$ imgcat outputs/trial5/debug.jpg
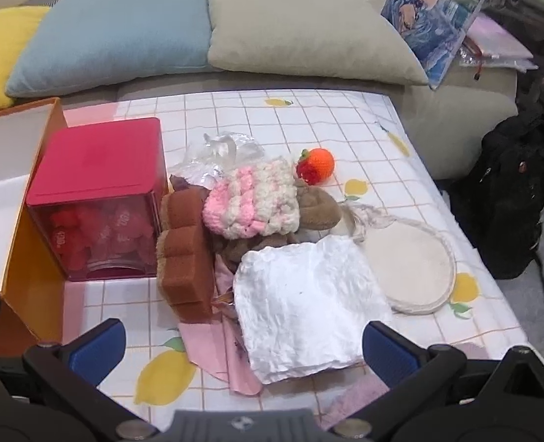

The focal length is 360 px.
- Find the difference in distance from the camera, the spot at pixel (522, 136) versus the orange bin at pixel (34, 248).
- 0.503 m
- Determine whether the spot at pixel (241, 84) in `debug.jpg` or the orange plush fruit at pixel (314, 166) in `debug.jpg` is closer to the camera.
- the orange plush fruit at pixel (314, 166) in `debug.jpg`
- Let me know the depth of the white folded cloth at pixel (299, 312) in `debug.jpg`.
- 0.277 m
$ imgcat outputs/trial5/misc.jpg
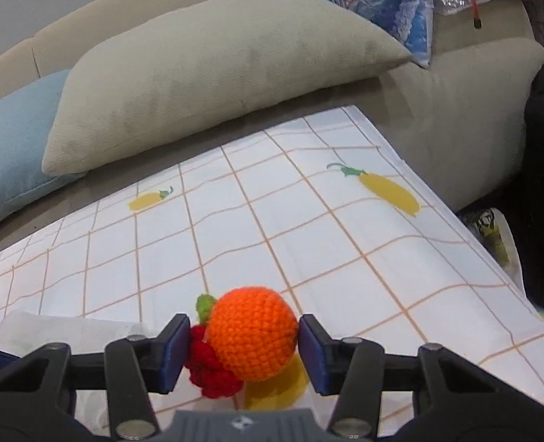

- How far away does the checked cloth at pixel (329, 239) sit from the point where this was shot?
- 0.233 m
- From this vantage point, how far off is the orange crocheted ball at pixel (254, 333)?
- 0.123 m
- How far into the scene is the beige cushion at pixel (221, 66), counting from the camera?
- 0.361 m
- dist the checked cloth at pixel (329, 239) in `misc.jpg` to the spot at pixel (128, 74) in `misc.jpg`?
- 0.304 m
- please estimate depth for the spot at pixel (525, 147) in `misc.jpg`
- 0.505 m
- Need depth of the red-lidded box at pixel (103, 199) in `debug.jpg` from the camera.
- 0.274 m
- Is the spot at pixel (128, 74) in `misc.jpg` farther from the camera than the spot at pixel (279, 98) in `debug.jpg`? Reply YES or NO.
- NO
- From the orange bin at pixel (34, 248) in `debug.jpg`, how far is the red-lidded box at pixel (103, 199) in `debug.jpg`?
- 0.082 m
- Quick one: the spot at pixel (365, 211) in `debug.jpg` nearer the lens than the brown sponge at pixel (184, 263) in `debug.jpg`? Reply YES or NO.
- NO
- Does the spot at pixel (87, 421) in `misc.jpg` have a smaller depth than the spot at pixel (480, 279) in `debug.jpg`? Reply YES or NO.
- YES
